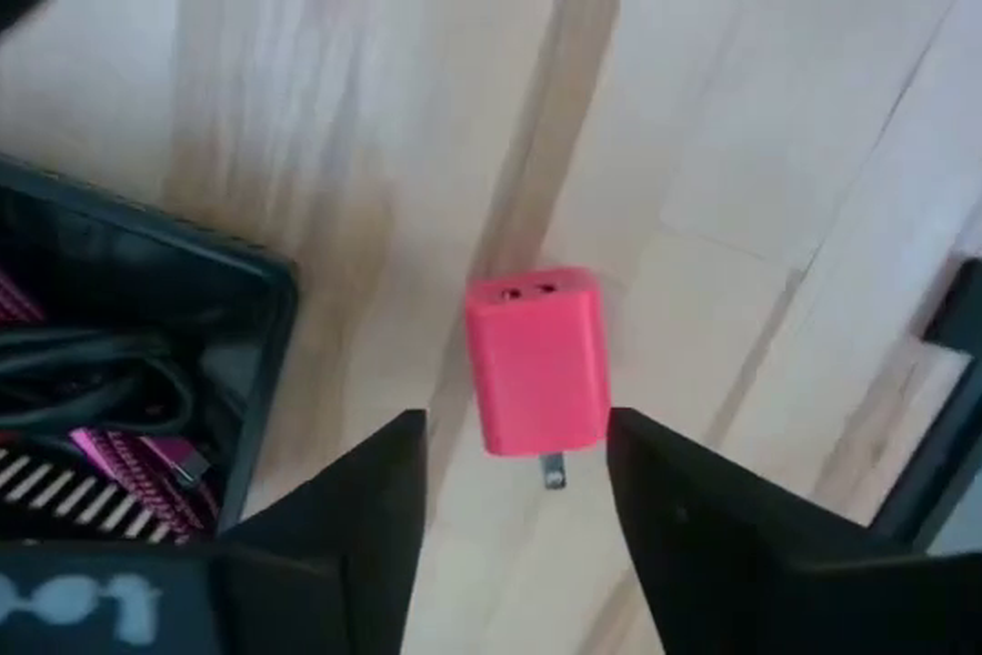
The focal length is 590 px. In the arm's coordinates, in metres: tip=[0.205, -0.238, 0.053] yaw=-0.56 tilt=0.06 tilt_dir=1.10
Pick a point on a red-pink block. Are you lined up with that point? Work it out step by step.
Red-pink block: pixel (533, 357)
Spot straight below the gripper: (515, 382)
Offset right in the image ≈ 0.003 m
Offset up in the image ≈ 0.006 m
Image right, in the arm's axes = (cos(yaw), sin(yaw)) = (cos(-0.56), sin(-0.56)) = (0.847, -0.531)
Image up, in the arm's axes = (-sin(yaw), cos(yaw)) = (0.531, 0.847)
Move = offset right × image right + offset up × image up = 0.003 × (0.847, -0.531) + 0.006 × (0.531, 0.847) = (0.006, 0.003) m
New position = tip + move = (0.205, -0.238) + (0.006, 0.003) = (0.211, -0.235) m
Distance to move = √(0.006² + 0.003²) = 0.007 m
Lined up (within 0.02 m)? 0.007 < 0.02, so yes
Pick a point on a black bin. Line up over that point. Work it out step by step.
Black bin: pixel (104, 364)
Spot straight below the gripper: (515, 382)
Offset right in the image ≈ -0.096 m
Offset up in the image ≈ 0.003 m
Image right, in the arm's axes = (cos(yaw), sin(yaw)) = (cos(-0.56), sin(-0.56)) = (0.847, -0.531)
Image up, in the arm's axes = (-sin(yaw), cos(yaw)) = (0.531, 0.847)
Move = offset right × image right + offset up × image up = -0.096 × (0.847, -0.531) + 0.003 × (0.531, 0.847) = (-0.080, 0.054) m
New position = tip + move = (0.205, -0.238) + (-0.080, 0.054) = (0.125, -0.184) m
Distance to move = √((-0.080)² + 0.054²) = 0.097 m
Already lined up (within 0.02 m)? 0.097 ≥ 0.02, so no
